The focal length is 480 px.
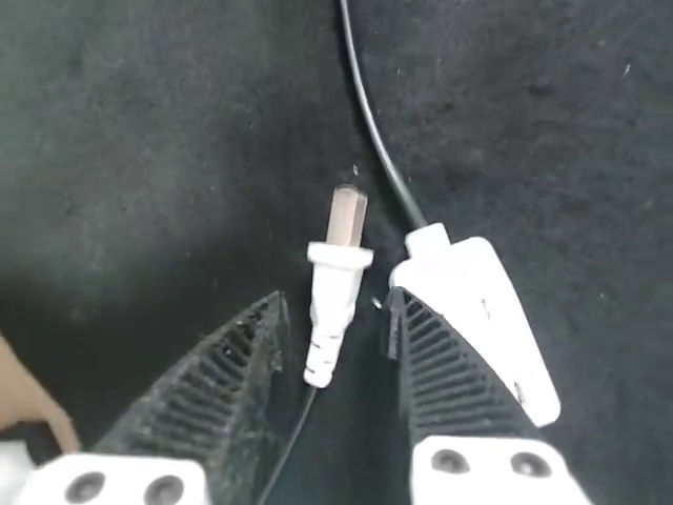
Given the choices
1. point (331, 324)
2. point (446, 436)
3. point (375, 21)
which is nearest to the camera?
point (446, 436)

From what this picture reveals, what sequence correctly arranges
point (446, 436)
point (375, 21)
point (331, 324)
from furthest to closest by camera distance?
point (375, 21)
point (331, 324)
point (446, 436)

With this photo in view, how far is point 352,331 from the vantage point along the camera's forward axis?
0.141 metres

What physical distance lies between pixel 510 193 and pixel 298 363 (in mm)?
82

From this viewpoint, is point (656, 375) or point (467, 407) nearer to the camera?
point (467, 407)

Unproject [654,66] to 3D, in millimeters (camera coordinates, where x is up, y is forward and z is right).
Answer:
(56, 150, 102)

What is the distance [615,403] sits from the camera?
0.455 ft

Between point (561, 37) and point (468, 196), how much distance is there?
0.059m

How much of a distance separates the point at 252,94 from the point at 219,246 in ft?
0.161

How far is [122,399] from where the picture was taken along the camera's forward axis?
0.138 metres

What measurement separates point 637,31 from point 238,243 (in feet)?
0.469

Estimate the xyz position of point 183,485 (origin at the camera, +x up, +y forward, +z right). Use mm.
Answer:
(-36, 71, -22)

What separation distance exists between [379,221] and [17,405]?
118 millimetres

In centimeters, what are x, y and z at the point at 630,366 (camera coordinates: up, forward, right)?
(-3.5, 14.0, 8.8)

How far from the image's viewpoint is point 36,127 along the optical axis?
149mm

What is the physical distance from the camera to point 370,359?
141 millimetres

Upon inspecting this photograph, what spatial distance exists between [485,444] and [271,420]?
0.075m

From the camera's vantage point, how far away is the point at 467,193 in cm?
14.6

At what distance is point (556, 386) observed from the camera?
0.458ft

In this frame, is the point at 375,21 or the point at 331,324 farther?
the point at 375,21

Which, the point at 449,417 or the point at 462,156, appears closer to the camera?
the point at 449,417

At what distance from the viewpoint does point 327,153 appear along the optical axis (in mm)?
147

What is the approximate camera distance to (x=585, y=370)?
14.0 cm
